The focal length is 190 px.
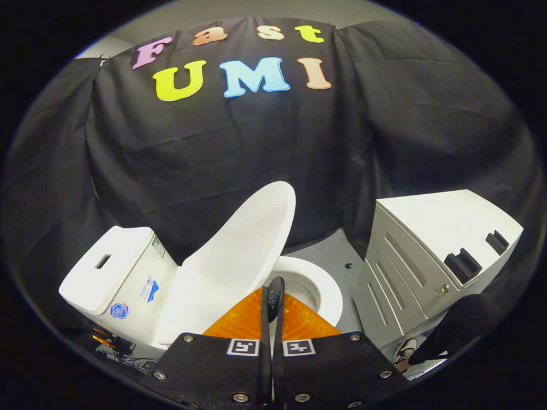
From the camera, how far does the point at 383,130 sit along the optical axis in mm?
810

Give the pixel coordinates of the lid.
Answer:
(241, 245)

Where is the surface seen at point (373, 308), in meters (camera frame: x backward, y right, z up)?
(-0.438, 0.316, -0.372)

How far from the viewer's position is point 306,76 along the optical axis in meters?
0.859

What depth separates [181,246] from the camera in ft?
3.700

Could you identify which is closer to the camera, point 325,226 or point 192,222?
point 192,222

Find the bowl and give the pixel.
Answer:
(323, 288)

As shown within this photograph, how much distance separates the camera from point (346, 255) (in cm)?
104.8

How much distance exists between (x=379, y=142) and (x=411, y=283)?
89.2cm

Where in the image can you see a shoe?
(405,352)

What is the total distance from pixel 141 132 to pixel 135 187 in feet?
1.249

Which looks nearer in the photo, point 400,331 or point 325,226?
point 400,331

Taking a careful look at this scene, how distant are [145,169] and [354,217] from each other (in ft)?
4.634

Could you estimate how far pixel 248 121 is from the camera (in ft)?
2.998

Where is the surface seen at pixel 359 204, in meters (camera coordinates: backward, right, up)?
(-1.151, 0.573, 0.007)

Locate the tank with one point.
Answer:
(113, 273)

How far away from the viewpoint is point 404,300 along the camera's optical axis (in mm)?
291

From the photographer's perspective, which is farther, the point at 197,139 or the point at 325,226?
the point at 325,226

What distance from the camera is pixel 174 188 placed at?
981 millimetres

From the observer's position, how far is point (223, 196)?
104.1 cm

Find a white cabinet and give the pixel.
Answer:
(435, 257)

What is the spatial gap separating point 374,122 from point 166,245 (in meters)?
1.579
